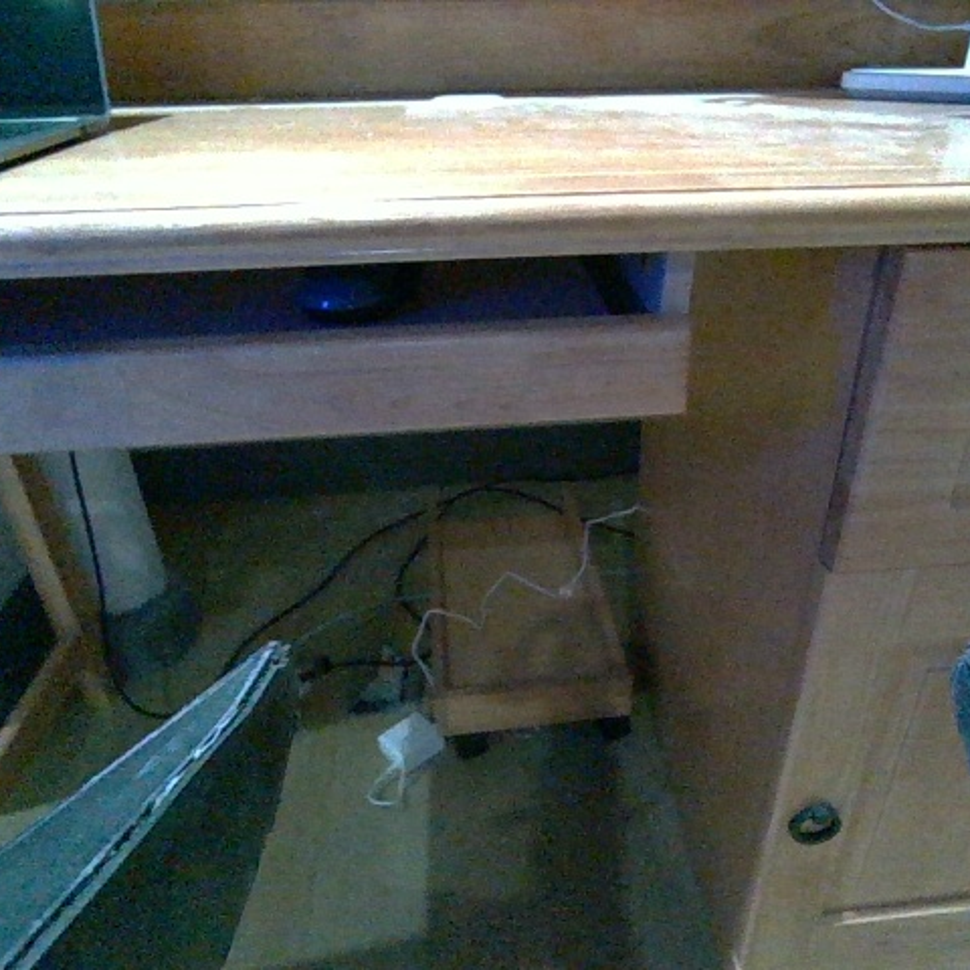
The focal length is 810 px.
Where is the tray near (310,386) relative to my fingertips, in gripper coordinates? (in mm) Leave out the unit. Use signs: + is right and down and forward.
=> -116, 67, 256
